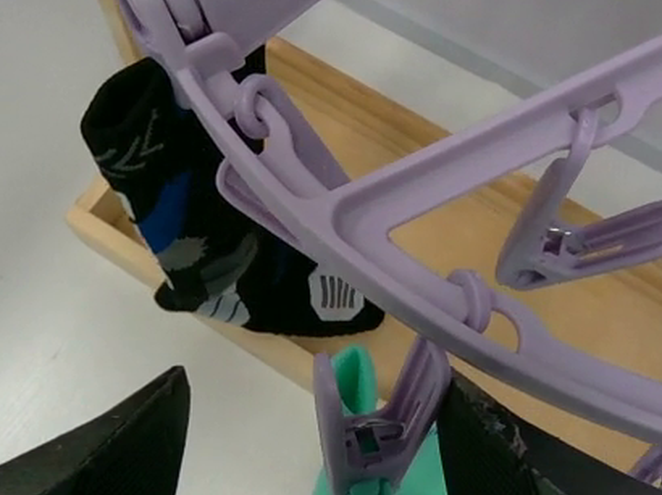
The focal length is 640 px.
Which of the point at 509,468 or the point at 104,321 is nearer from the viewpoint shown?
the point at 509,468

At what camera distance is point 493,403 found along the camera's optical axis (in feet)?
0.38

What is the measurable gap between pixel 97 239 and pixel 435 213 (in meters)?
0.28

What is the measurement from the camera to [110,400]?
1.585ft

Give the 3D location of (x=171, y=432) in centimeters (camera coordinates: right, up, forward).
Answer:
(-3.3, -3.9, 13.0)

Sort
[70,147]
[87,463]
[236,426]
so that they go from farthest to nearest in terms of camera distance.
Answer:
[70,147], [236,426], [87,463]

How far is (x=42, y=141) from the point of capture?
1.874 ft

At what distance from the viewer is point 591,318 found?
52.1 centimetres

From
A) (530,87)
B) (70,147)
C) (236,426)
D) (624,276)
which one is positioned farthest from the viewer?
(530,87)

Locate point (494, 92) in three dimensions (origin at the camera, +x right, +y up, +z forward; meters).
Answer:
(0.156, 0.147, 0.616)

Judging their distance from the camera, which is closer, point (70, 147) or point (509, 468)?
point (509, 468)

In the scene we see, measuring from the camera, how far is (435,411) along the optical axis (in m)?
0.14

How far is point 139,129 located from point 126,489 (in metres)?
0.13

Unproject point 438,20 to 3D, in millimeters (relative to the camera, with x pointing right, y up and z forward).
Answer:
(105, 221, 634)

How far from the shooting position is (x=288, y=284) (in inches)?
17.55

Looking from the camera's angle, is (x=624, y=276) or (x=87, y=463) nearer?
(x=87, y=463)

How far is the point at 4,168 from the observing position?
1.833 feet

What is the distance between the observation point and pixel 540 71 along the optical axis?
24.15 inches

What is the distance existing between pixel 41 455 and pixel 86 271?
463 mm

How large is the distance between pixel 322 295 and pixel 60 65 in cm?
35.2

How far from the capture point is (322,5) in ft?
2.13

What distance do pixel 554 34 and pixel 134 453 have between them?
56.6 cm

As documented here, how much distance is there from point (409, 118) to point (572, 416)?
27.5 cm
